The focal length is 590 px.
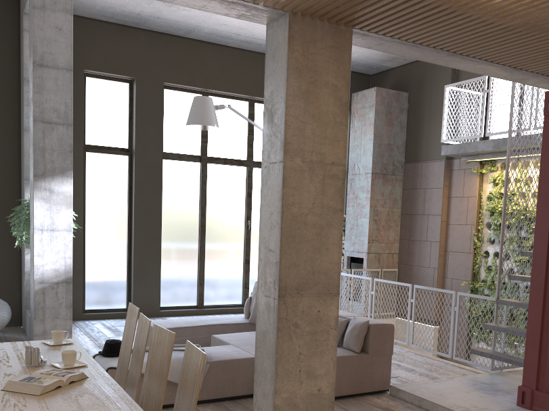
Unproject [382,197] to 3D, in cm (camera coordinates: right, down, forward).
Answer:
(214, -15, 1185)

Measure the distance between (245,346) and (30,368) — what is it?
3.17m

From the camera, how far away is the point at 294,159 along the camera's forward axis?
13.8ft

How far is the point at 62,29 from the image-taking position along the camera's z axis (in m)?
8.42

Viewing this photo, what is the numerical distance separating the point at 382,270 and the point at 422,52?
738 cm

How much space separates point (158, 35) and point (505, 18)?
8.05m

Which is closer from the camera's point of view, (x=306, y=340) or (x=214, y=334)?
(x=306, y=340)

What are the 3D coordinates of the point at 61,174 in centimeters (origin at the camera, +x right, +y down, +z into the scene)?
(-290, -40, 836)

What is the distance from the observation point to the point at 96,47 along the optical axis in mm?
10588

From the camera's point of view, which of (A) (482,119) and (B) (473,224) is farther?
(B) (473,224)

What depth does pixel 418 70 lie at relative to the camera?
39.2 feet

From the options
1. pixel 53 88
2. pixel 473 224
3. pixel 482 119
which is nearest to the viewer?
pixel 53 88

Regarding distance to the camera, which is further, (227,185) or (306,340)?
(227,185)

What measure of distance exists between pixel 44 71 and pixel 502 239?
6.30 metres

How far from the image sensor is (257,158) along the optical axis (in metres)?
12.2

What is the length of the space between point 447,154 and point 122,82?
228 inches

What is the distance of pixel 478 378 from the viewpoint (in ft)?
22.1

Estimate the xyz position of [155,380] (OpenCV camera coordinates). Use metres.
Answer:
(-0.71, 1.05, 3.48)

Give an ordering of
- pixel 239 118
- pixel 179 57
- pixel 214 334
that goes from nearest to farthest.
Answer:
1. pixel 214 334
2. pixel 179 57
3. pixel 239 118

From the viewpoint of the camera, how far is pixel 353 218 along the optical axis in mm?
12180

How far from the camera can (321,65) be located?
4.31 m

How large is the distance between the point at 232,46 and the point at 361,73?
3032 mm

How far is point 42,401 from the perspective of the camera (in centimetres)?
300
